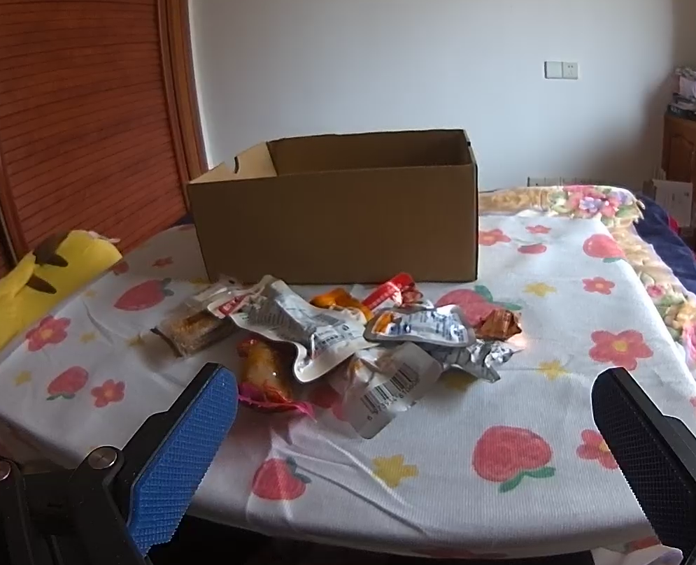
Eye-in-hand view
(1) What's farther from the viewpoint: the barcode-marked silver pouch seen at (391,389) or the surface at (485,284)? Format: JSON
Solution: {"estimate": "surface at (485,284)"}
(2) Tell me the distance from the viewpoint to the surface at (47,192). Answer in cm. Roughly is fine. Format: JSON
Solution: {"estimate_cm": 80}
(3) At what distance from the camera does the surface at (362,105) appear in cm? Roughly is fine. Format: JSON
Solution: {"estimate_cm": 205}
